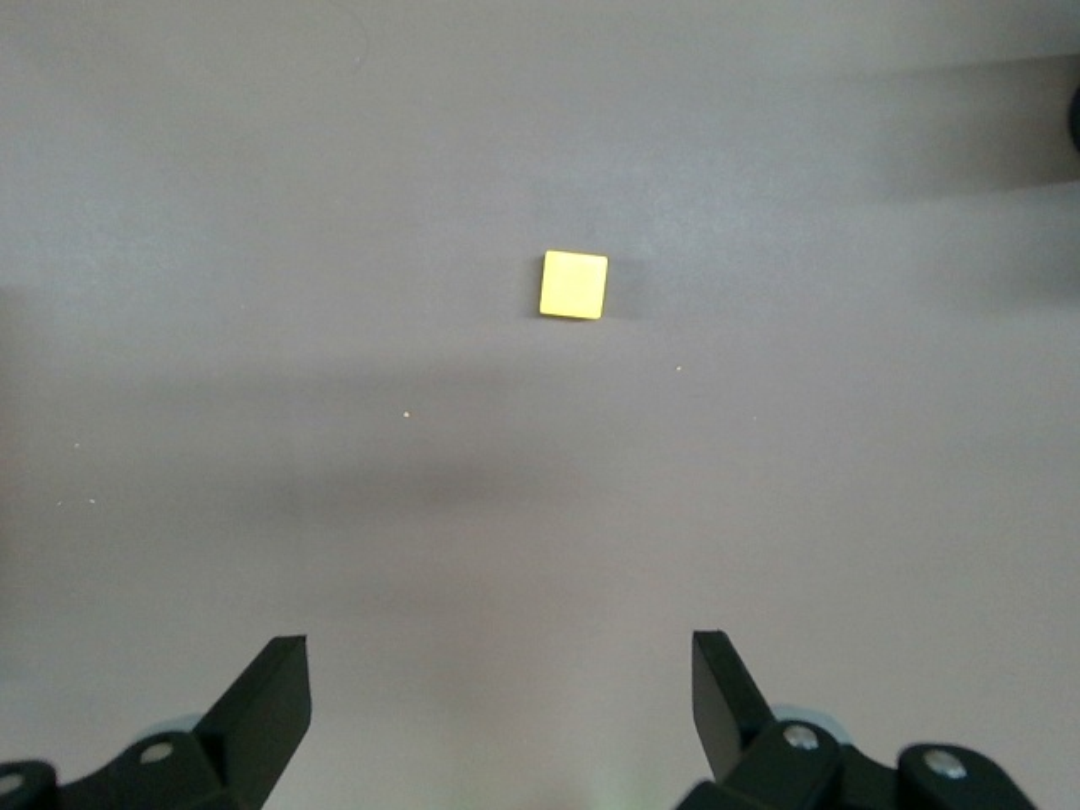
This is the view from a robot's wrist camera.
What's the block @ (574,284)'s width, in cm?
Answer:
5.2
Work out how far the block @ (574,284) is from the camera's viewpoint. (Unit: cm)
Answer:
52.0
